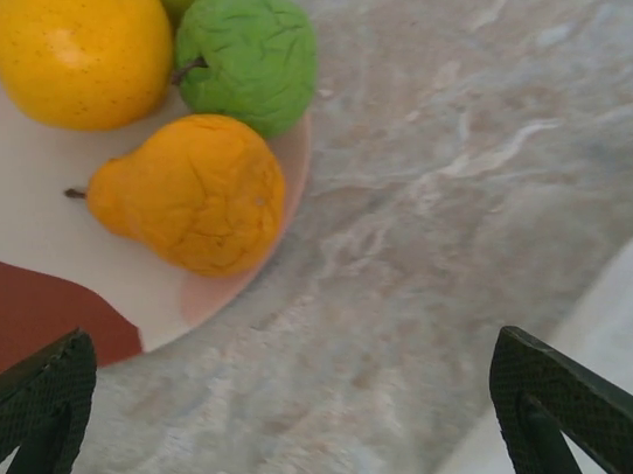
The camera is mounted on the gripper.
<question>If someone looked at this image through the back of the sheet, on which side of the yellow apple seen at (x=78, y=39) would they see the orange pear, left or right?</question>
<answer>left</answer>
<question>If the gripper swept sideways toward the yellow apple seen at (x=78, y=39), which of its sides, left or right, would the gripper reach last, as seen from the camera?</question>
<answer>left</answer>
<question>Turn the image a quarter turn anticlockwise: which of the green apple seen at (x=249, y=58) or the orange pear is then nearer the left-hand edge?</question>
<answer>the green apple</answer>
